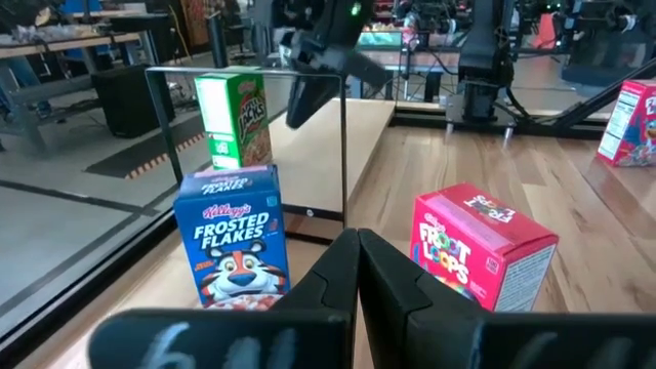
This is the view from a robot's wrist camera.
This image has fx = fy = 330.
How far apart are the jaw tips and the red box at pixel (482, 246)? 0.099 m.
Does the blue box at pixel (235, 236) lie on the left-hand or right-hand side of the gripper? Left.
For the fingers to point straight at the green cereal box at pixel (235, 117), how much horizontal and vertical travel is needed? Left by 0.118 m, up by 0.002 m.
Going 0.22 m along the direction the fingers point: short of the blue box at pixel (235, 236) still? No.
